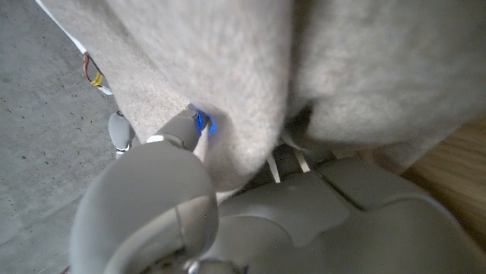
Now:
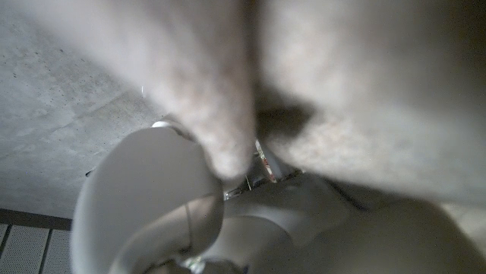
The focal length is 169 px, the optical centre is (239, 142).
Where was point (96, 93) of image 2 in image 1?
[57, 195]
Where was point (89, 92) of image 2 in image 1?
[47, 195]
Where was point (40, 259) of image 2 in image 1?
out of view
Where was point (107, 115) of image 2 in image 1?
[66, 217]
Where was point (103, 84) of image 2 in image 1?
[67, 184]
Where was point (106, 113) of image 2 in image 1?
[65, 215]
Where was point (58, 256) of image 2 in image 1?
out of view
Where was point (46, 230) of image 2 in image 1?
out of view
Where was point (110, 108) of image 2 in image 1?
[71, 209]
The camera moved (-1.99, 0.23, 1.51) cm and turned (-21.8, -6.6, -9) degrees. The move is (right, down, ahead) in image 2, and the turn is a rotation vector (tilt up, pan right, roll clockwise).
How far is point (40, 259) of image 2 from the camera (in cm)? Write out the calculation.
Same point in image 1: out of view, so can't triangulate
Depth ≈ 105.5 cm
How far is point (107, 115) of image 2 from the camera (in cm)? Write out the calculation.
Same point in image 1: (66, 217)
Lens distortion: small, but non-square pixels can throw off triangulation
Depth ≈ 83.8 cm
